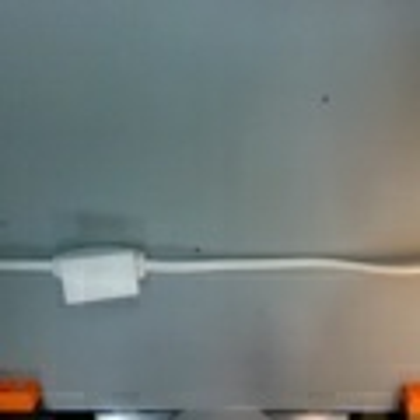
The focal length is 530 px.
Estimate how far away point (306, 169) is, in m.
0.329
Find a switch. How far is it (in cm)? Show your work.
Pixel: (96, 274)
Opposite edges: (54, 274), (141, 274)
Size in pixels = 141 − 54 = 87 px
Physical size ≈ 5.4 cm
Distance = focal length × physical size ÷ size in pixels = 530 × 5.4 ÷ 87 = 32.9 cm
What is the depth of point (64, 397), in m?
0.391
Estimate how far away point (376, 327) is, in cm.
36.9
